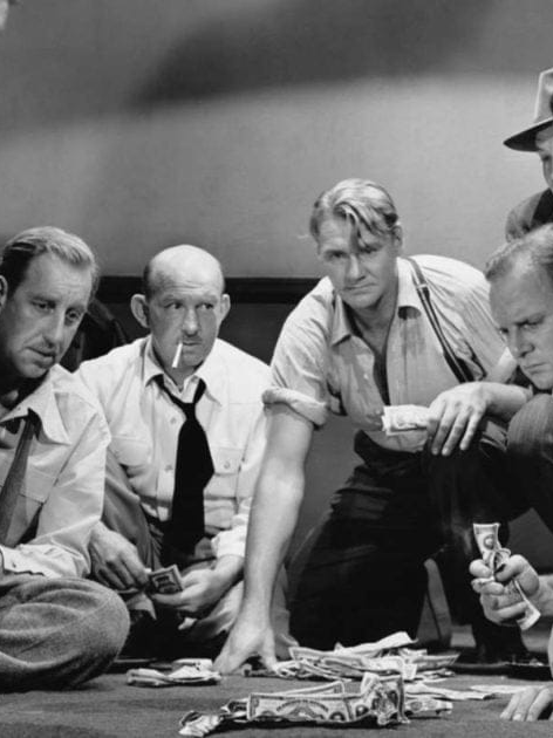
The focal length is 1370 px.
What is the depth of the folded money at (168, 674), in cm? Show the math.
Endpoints: (126, 676), (218, 672)
True size ≈ 18.1 cm
Size in the image = √((218 - 126)² + (676 - 672)²) = 92 px
Depth = focal length · true size / size in the image = 1370 · 18.1 / 92 = 269.5 cm
